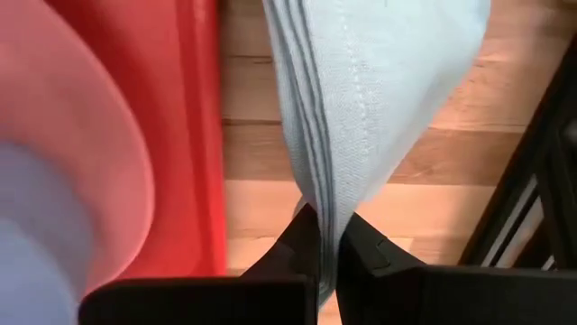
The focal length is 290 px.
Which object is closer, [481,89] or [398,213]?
[481,89]

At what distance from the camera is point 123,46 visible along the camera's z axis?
141 mm

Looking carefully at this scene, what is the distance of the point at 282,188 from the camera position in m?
0.199

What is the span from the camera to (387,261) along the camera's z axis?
6.2 centimetres

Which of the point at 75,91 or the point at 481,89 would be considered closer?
the point at 75,91

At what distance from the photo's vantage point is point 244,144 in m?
0.180

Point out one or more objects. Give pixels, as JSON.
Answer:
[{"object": "folded light blue napkin", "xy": [379, 90]}]

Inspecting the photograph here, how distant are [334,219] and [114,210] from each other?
15.0 centimetres

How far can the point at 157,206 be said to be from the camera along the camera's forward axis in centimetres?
19.0

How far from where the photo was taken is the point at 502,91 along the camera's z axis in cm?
17.4

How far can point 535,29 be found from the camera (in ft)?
0.513

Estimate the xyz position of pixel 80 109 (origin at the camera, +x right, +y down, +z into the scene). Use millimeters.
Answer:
(-111, -28, 150)

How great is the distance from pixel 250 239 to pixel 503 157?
0.188 meters

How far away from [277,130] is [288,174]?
33mm

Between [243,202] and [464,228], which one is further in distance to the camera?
[464,228]

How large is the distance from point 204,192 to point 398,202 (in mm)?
137

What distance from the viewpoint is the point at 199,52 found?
0.471 ft

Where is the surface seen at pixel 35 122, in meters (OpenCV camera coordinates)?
(-0.137, -0.022, 0.152)
